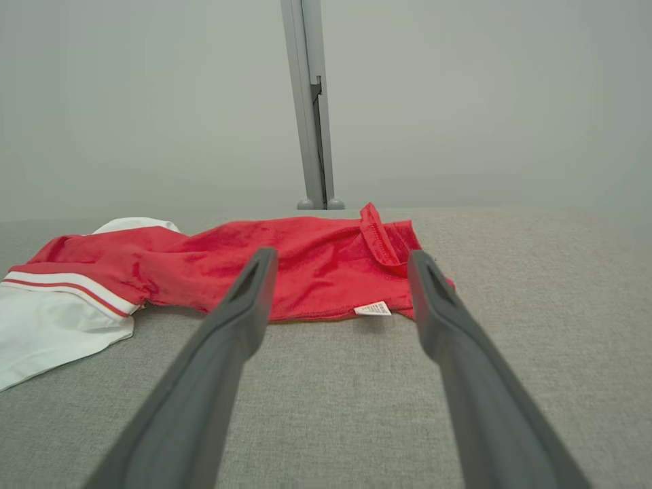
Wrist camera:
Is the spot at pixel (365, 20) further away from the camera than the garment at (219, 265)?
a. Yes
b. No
a
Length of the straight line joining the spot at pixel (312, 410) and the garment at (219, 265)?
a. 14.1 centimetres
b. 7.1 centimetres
a
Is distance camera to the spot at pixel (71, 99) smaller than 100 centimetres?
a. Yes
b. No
a
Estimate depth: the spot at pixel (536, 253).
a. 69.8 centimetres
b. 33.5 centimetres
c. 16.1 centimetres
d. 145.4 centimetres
b
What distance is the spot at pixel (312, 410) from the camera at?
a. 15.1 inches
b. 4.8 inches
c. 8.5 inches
c
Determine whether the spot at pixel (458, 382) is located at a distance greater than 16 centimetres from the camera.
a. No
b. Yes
a
